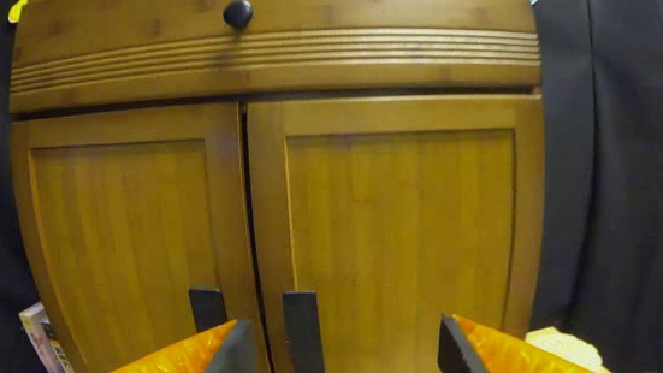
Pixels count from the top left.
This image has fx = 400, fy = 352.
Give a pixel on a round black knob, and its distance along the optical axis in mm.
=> (237,15), 273 mm
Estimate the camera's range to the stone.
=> I can't tell, because I don't see any stone.
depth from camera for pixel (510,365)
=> I'd estimate 102 mm.
